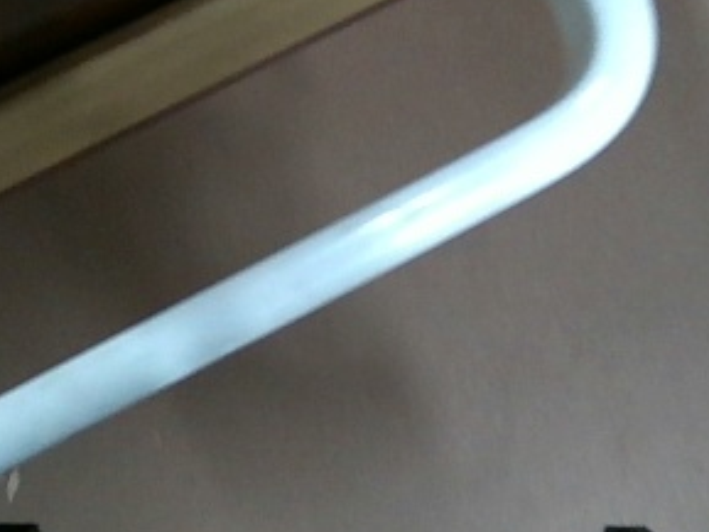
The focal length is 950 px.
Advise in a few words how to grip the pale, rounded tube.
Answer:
Close around its straight section.
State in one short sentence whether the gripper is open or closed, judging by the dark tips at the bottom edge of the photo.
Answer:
The gripper looks open.
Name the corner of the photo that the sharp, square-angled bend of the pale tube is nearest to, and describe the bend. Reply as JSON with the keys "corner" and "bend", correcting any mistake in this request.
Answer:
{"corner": "top right", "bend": "smoothly rounded, not sharp or square-angled"}
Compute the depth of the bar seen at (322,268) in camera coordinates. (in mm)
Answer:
120 millimeters
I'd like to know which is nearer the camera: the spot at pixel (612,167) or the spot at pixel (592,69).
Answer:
the spot at pixel (592,69)
